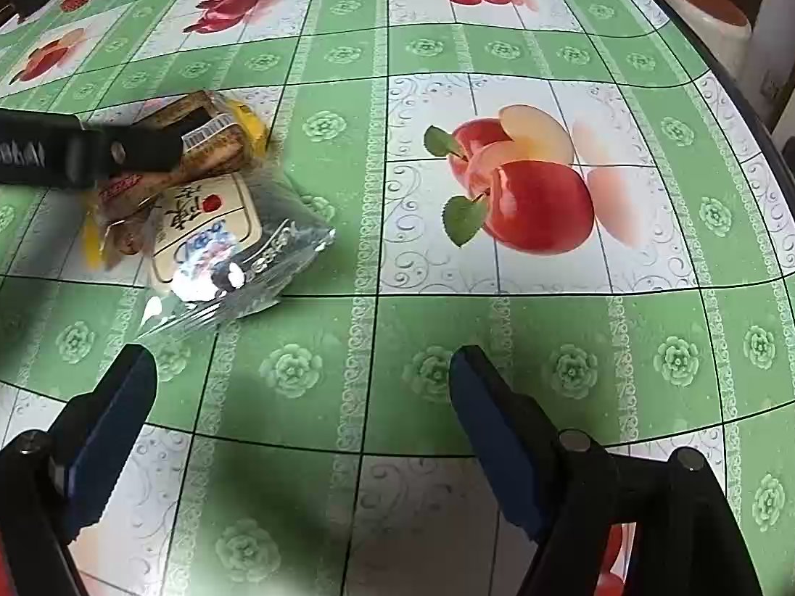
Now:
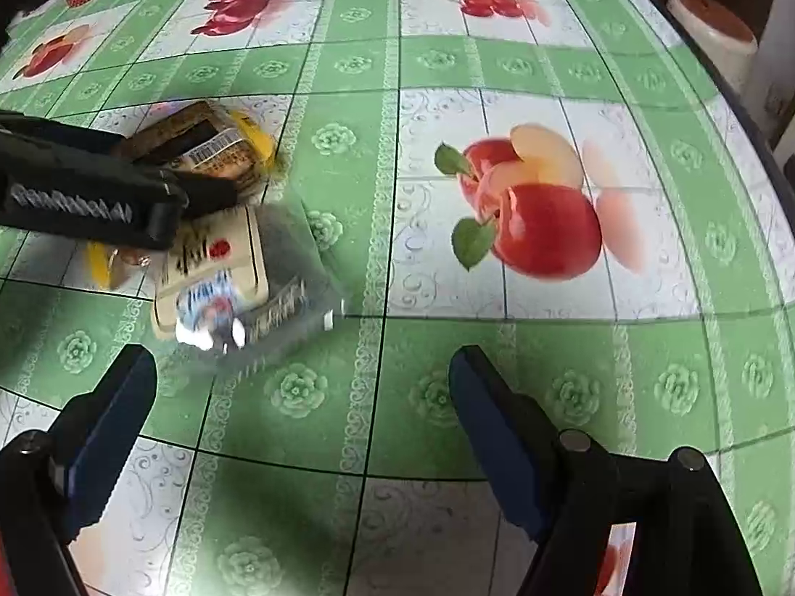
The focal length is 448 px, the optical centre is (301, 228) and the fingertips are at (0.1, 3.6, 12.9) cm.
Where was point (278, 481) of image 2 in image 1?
[274, 462]
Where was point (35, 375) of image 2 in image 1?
[34, 368]
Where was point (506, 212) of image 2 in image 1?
[497, 190]
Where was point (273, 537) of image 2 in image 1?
[270, 520]
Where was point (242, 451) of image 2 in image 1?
[238, 433]
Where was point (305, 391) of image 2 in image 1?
[300, 371]
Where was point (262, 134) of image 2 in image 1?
[254, 120]
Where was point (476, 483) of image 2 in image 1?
[474, 459]
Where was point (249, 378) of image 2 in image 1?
[244, 359]
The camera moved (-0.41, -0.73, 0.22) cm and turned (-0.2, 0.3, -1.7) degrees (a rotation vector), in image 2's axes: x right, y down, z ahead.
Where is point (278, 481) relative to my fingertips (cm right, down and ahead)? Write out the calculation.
In image 1: (274, 462)
Lens distortion: too large to triangulate
Depth: about 13.2 cm
Right of the camera: about -0.8 cm
Down from the camera: about 8.4 cm
From the fingertips = (right, down, depth) - fingertips = (-0.8, 8.4, 13.2) - (0.1, 3.6, 12.9) = (-0.9, 4.8, 0.3) cm
Between the fingers? no
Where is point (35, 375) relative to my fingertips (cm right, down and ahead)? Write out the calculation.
In image 1: (34, 368)
Lens distortion: too large to triangulate
Depth: about 17.0 cm
Right of the camera: about -12.1 cm
Down from the camera: about 6.7 cm
From the fingertips = (right, down, depth) - fingertips = (-12.1, 6.7, 17.0) - (0.1, 3.6, 12.9) = (-12.2, 3.1, 4.1) cm
Between the fingers? no
